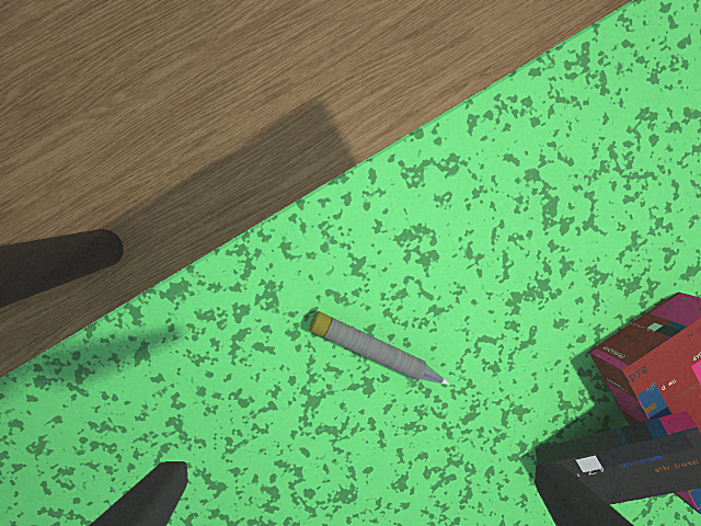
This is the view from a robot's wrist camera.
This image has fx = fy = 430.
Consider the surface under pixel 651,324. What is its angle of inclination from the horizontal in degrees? 90
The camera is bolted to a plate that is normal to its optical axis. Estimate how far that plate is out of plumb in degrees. 79
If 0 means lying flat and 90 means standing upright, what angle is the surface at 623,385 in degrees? 89
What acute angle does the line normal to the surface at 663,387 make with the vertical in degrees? 0
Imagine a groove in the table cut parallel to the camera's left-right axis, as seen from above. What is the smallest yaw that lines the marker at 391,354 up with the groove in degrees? 28
